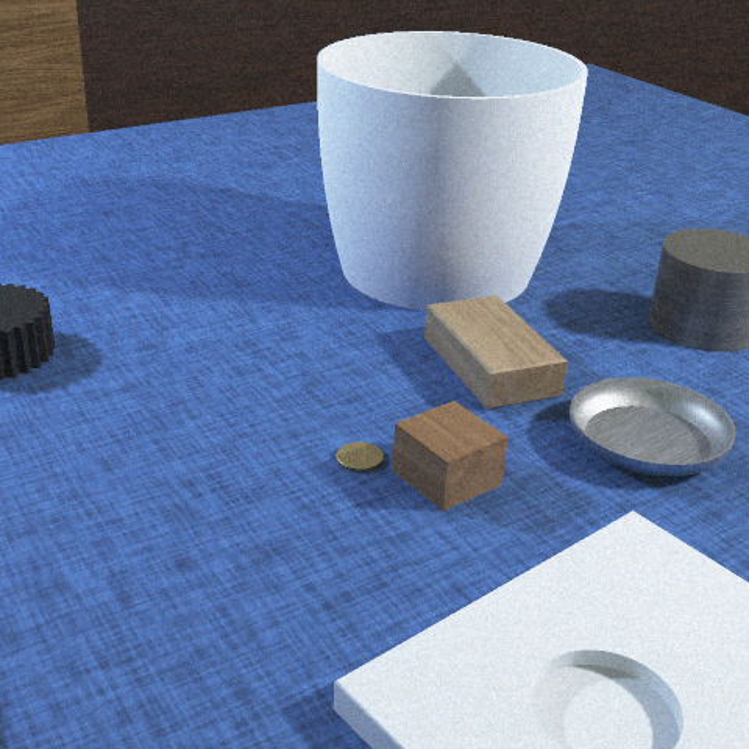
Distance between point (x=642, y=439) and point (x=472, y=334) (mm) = 85
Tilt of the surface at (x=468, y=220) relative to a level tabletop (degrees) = 83
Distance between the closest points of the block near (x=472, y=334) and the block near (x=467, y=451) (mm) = 32
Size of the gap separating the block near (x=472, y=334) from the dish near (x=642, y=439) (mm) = 12
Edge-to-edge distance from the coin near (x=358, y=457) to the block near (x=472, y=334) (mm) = 55
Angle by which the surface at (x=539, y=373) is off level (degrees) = 88
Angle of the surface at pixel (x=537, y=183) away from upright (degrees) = 5
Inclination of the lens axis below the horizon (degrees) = 30
